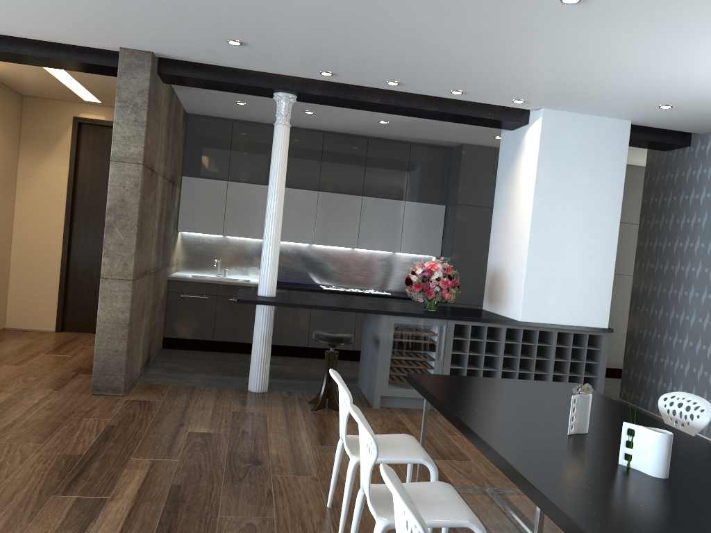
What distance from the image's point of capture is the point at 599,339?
20.4ft

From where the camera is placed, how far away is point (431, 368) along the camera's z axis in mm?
5891

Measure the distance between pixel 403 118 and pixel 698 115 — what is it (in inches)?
116

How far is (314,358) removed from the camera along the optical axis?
7988mm

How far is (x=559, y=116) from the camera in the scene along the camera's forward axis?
5.92 metres

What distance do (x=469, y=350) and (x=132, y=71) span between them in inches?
159

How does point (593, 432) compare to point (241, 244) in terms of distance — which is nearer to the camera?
point (593, 432)

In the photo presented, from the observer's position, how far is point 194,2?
4.03 meters

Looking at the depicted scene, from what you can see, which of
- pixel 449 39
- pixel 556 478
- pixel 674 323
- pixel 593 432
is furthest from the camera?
pixel 674 323

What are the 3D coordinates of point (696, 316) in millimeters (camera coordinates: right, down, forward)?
(3415, 504, 6161)

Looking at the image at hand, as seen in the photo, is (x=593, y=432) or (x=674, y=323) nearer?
(x=593, y=432)

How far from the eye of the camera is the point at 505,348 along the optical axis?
6.32m

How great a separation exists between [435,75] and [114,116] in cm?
275

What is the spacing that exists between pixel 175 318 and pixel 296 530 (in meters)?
4.86

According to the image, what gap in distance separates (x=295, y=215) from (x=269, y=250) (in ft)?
7.68

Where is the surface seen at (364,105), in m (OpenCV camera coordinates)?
(0.09, -1.59, 6.05)

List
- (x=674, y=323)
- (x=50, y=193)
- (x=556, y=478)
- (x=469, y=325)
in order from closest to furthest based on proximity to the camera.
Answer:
(x=556, y=478) → (x=469, y=325) → (x=674, y=323) → (x=50, y=193)

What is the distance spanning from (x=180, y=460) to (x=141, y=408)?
123 cm

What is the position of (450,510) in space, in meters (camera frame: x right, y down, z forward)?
(0.40, 1.02, 2.58)

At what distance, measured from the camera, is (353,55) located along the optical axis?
4.84m

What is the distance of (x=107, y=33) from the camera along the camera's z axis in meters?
4.89

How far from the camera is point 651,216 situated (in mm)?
7008
